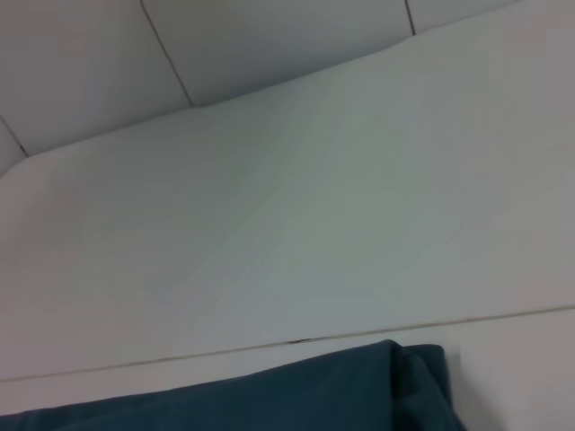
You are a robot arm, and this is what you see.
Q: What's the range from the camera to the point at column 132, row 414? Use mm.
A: 372 mm
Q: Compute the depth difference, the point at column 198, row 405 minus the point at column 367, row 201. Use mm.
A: -135 mm
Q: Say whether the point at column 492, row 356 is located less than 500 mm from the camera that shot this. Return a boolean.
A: true
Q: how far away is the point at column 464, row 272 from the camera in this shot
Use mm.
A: 368 mm
